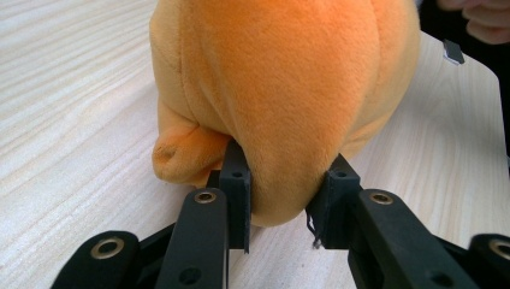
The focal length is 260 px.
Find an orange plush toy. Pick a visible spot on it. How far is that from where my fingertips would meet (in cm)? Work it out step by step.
Where the fingertips would meet: at (277, 161), depth ≈ 11.4 cm
Orange plush toy: at (284, 74), depth ≈ 6.8 cm
Forward = object depth − fingertip depth = 6.8 − 11.4 = -4.6 cm
Right of the fingertips ≈ -0.2 cm
Down from the fingertips ≈ -2.6 cm
Total distance = √(forward² + right² + down²) = √((-4.6)² + (-0.2)² + (-2.6)²) = 5.3 cm
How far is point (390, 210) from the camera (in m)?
0.07
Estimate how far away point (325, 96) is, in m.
0.07
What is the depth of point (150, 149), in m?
0.15
